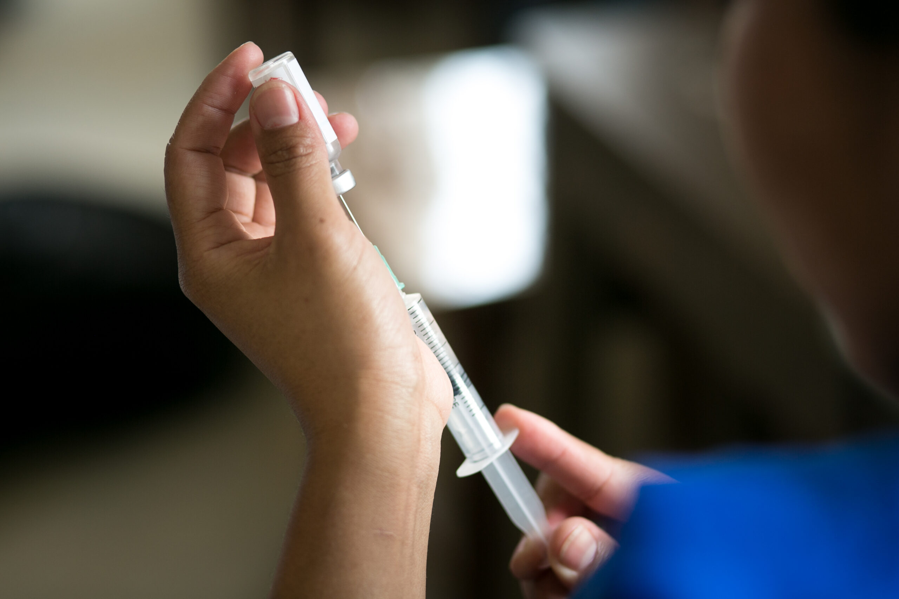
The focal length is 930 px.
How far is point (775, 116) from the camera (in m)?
0.25
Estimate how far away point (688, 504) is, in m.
0.22
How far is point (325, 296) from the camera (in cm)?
26.7
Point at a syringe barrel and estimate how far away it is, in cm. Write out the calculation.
Pixel: (464, 392)
Edges: (412, 294), (489, 455)
Span in the image = √((489 − 412)² + (455 − 294)²) = 178 px
Real span ≈ 6.3 cm
Depth = focal length × real span / span in the image = 930 × 6.3 / 178 = 32.9 cm
